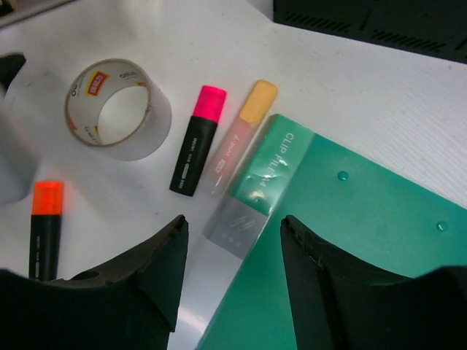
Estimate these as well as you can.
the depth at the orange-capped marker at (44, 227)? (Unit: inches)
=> ~10.6 inches
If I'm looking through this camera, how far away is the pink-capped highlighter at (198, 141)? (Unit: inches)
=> ~10.3 inches
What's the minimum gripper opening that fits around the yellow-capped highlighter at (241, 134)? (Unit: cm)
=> ~2.2 centimetres
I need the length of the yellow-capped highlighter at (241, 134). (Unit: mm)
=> ~114 millimetres
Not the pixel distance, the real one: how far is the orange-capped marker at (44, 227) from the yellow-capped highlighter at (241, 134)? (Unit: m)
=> ~0.206 metres
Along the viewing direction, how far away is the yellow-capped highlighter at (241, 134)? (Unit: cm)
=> ~26.0 centimetres
